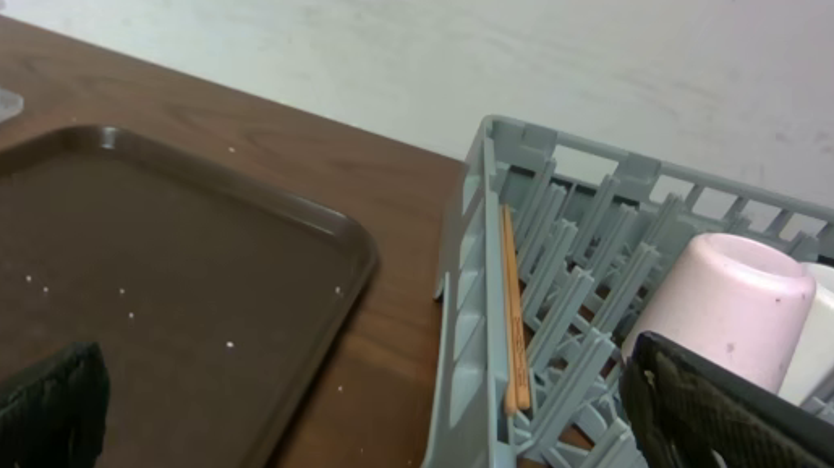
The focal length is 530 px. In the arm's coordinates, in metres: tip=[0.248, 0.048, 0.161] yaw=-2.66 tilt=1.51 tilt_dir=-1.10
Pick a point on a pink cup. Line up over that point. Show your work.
Pink cup: at (729, 306)
Spot straight below the gripper: below the picture
Error right in the picture ≈ 0.198 m
Error up in the picture ≈ 0.136 m
Picture right, in the arm's axes = (cos(yaw), sin(yaw)) = (cos(-2.66), sin(-2.66)) = (-0.886, -0.463)
Picture up, in the arm's axes = (-sin(yaw), cos(yaw)) = (0.463, -0.886)
Move = error right · picture right + error up · picture up = 0.198 · (-0.886, -0.463) + 0.136 · (0.463, -0.886) = (-0.112, -0.212) m
New position = tip + move = (0.248, 0.048) + (-0.112, -0.212) = (0.136, -0.164) m
Length of the move = √((-0.112)² + (-0.212)²) = 0.240 m
Lined up before moving (within 0.02 m)? 0.240 ≥ 0.02, so no
